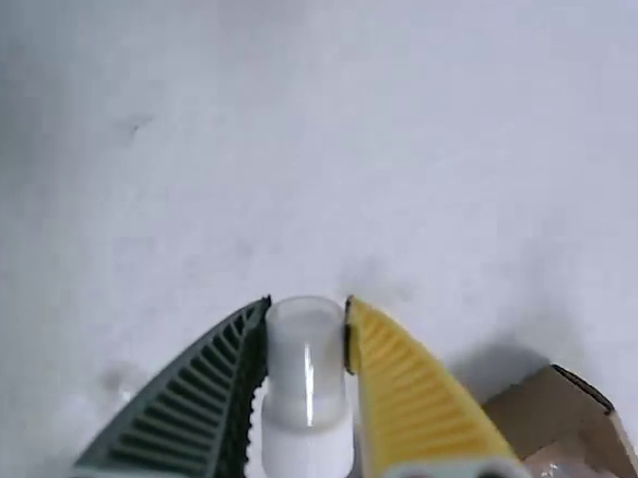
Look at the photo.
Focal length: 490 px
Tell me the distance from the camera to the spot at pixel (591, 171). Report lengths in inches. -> 11.5
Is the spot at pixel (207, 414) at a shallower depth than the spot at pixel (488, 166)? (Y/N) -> Y
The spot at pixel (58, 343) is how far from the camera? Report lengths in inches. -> 9.8
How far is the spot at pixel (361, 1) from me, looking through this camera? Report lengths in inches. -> 9.6
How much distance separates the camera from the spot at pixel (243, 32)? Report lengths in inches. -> 9.3
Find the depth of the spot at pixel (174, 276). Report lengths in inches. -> 9.9
